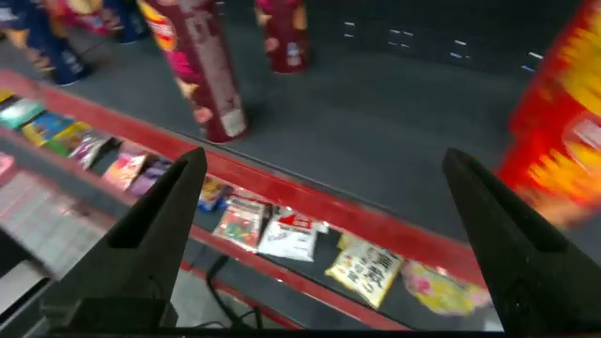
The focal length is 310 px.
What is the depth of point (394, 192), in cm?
33.8
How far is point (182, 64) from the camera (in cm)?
31.4
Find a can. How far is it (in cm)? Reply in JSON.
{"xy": [182, 20], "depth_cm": 28.0}
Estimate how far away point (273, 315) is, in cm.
110.3
